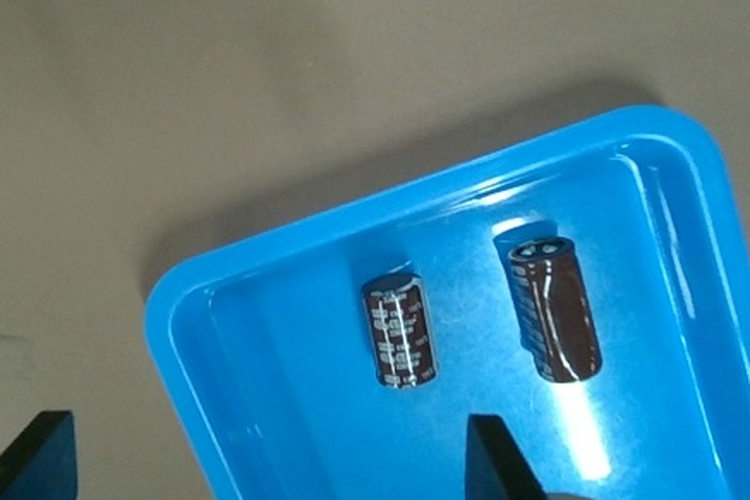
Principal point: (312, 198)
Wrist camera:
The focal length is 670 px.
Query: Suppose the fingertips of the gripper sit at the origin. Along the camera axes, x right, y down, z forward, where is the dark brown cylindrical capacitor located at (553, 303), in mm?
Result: (117, -16, 129)
